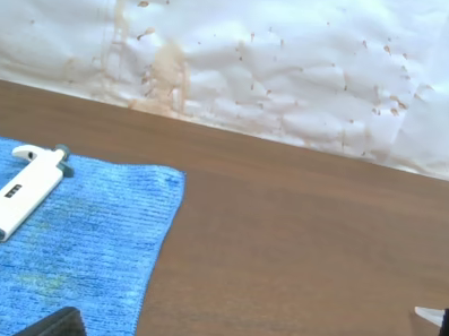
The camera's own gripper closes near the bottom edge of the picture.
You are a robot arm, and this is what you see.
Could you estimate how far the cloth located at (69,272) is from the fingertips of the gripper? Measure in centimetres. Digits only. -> 24.8
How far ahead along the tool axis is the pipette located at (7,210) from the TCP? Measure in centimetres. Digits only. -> 18.3
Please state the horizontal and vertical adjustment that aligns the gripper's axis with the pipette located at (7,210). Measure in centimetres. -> left by 21.9 / down by 7.5
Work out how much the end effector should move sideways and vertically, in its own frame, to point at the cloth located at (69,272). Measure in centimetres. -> left by 15.8 / down by 11.3
